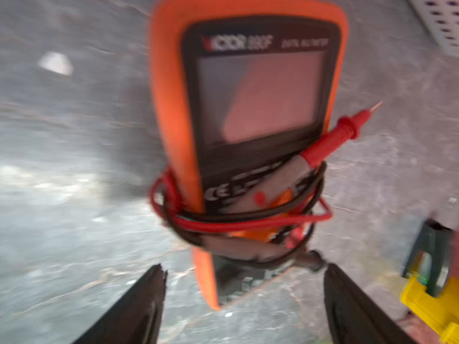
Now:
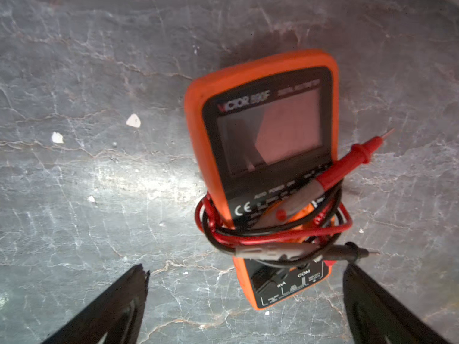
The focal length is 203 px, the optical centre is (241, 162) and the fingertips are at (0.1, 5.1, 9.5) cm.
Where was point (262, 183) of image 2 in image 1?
[243, 160]
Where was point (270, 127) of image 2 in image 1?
[264, 89]
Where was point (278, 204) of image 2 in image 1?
[258, 186]
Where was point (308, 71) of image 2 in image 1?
[318, 24]
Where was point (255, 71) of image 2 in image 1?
[259, 3]
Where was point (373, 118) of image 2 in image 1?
[341, 102]
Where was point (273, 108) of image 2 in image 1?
[272, 63]
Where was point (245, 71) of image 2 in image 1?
out of view
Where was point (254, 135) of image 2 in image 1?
[243, 95]
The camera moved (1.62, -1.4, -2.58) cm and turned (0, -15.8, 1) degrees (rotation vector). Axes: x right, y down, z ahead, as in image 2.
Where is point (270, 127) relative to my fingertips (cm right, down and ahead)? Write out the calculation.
Same point in image 1: (264, 89)
Lens distortion: small
Without the rotation = (264, 89) rotated by (0, 15.8, -1) degrees = (323, 83)
Parallax in x = 323 − 270 = 53 px
Pixels from centre = 323 − 241 = 82 px
Depth = (focal length × move right − pixels from centre × move ahead) / parallax = (203 × 1.62 − 82 × (-2.58)) / 53 = (328.86 − (-211.56)) / 53 = 540.42 / 53 = 10.2 cm
Right of the camera ≈ 1.5 cm
Down from the camera ≈ -1.6 cm
From the fingertips = (right, down, depth) − fingertips = (1.5, -1.6, 10.2) − (0.1, 5.1, 9.5) = (1.4, -6.7, 0.7) cm
Between the fingers? no
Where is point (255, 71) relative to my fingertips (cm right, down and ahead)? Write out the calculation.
Same point in image 1: (259, 3)
Lens distortion: small
Without the rotation = (259, 3) rotated by (0, 15.8, -1) degrees = (315, -8)
Parallax in y = -8 − 71 = -79 px
Pixels from centre = -8 − 162 = -170 px
Depth = (focal length × move down − pixels from centre × move ahead) / parallax = (203 × (-1.4) − (-170) × (-2.58)) / (-79) = (-284.2 − 438.6) / (-79) = -722.8 / (-79) = 9.1 cm
Right of the camera ≈ 0.6 cm
Down from the camera ≈ -3.8 cm
From the fingertips = (right, down, depth) − fingertips = (0.6, -3.8, 9.1) − (0.1, 5.1, 9.5) = (0.5, -8.9, -0.4) cm
Between the fingers? no
